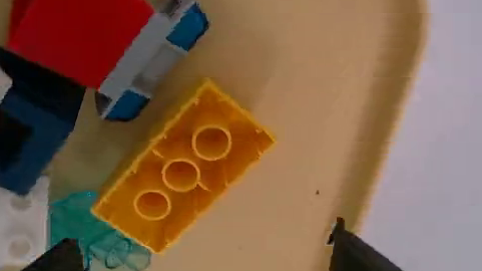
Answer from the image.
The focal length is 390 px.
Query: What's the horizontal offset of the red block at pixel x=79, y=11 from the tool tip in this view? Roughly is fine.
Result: left 4 cm
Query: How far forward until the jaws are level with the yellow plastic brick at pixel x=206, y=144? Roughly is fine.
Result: 5 cm
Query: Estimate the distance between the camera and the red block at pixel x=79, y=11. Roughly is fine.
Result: 11 cm
